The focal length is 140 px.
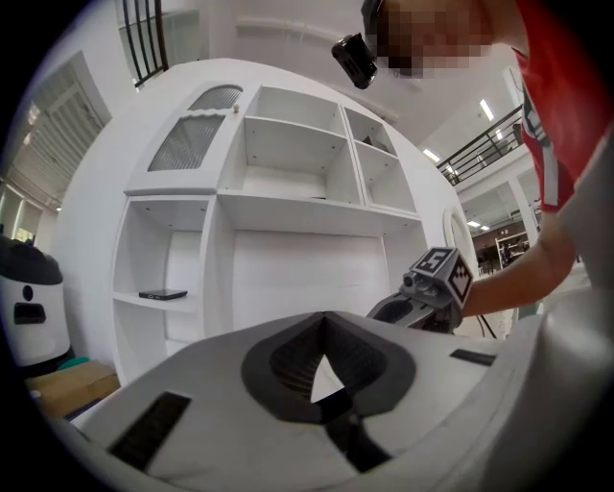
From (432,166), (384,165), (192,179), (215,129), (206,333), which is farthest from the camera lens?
(432,166)

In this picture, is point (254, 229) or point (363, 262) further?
point (363, 262)

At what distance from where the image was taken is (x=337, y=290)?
1.869 ft

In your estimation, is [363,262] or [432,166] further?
[432,166]

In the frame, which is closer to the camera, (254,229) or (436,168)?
(254,229)

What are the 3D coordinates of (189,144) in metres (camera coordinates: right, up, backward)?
(-0.363, 0.306, -0.306)

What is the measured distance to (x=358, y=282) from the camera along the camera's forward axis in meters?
0.61

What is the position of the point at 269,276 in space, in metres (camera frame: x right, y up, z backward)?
(-0.148, -0.109, -0.508)

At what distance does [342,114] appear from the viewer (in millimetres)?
520

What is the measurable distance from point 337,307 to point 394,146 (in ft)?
2.65

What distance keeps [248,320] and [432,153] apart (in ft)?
25.89

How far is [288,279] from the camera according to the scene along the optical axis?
1.724ft

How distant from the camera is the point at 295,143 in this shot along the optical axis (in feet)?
1.63

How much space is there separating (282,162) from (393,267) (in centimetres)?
70.7

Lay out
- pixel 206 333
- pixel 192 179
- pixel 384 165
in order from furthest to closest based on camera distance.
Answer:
pixel 384 165, pixel 192 179, pixel 206 333

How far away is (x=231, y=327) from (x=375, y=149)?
33.99 inches

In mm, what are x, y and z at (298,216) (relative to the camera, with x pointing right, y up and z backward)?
(-34, 91, -437)

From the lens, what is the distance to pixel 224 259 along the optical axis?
38.1 cm

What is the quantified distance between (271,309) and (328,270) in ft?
0.87

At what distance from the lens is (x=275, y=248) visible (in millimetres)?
540

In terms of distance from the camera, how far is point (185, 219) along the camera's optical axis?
1.177 feet

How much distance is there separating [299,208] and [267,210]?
9.3cm

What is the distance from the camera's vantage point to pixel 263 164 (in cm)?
59.2
